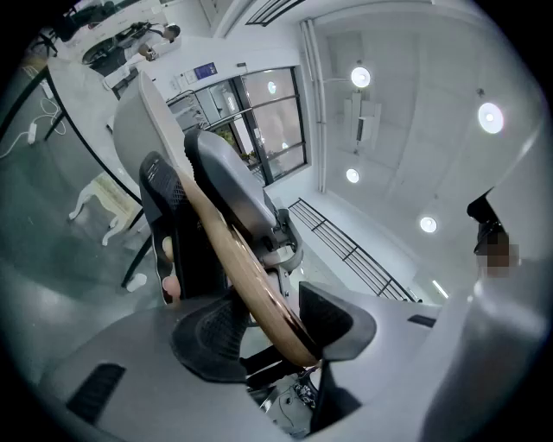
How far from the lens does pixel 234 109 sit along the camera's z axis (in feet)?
7.483

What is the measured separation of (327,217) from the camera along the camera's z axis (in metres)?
3.865

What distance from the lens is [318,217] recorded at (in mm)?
3965

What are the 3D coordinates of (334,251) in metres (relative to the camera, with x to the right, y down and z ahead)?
(1.574, 0.795, 3.239)

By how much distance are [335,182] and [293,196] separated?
60.38 inches

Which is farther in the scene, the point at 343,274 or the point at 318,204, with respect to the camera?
the point at 318,204

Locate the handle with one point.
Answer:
(251, 277)

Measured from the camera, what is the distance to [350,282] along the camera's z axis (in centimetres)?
270.4

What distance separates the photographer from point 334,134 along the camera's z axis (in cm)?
305.0

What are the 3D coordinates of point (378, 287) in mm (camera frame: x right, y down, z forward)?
(2425, 1536, 2398)

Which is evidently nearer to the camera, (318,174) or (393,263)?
(393,263)

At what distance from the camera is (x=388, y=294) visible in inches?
87.29

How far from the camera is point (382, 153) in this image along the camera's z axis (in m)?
2.317

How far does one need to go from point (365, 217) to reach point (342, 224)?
2.697 ft

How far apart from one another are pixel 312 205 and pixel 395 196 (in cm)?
246.7

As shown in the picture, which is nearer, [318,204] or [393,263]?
[393,263]

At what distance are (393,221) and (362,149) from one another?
2.124 m

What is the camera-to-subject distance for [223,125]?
90.59 inches
